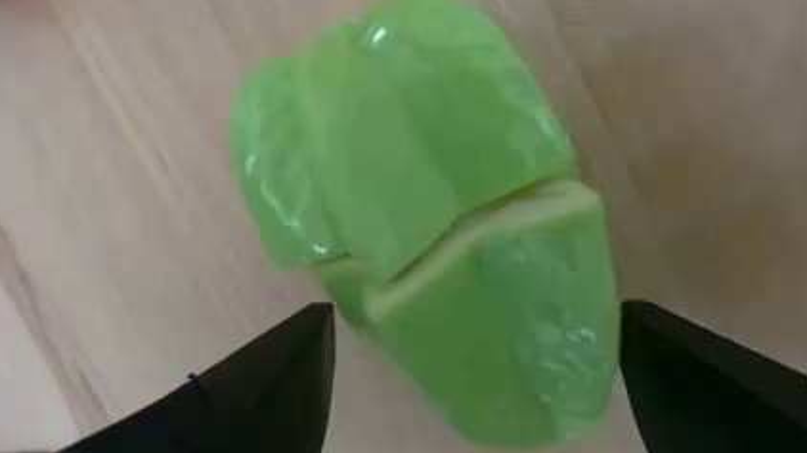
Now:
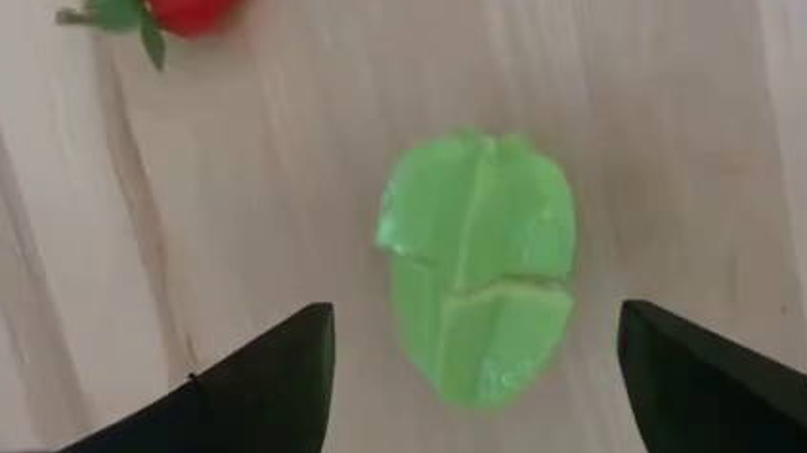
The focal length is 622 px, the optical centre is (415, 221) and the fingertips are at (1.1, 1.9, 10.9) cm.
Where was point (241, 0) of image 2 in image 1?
out of view
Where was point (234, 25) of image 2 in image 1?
out of view
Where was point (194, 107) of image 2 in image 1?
[4, 90]
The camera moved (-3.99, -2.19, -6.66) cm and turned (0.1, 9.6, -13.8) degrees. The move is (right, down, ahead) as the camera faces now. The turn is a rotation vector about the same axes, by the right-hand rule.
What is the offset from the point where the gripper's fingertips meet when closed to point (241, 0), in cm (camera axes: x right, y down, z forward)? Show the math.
Same point in image 1: out of view, so can't triangulate
Depth by eye: about 18.4 cm
Right of the camera = (x - centre x) * depth / focal length = (241 - 415) * 18.4 / 622 = -5.1 cm
Down from the camera = (y - centre y) * depth / focal length = (0 - 221) * 18.4 / 622 = -6.5 cm
Offset = (right, down, depth) - fingertips = (-5.1, -6.5, 18.4) - (1.1, 1.9, 10.9) = (-6.2, -8.4, 7.5) cm
Between the fingers? no
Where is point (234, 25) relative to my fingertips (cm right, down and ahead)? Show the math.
Same point in image 1: out of view, so can't triangulate
Depth by eye: about 18.6 cm
Right of the camera = (x - centre x) * depth / focal length = (234 - 415) * 18.6 / 622 = -5.4 cm
Down from the camera = (y - centre y) * depth / focal length = (25 - 221) * 18.6 / 622 = -5.9 cm
Offset = (right, down, depth) - fingertips = (-5.4, -5.9, 18.6) - (1.1, 1.9, 10.9) = (-6.5, -7.8, 7.7) cm
Between the fingers? no
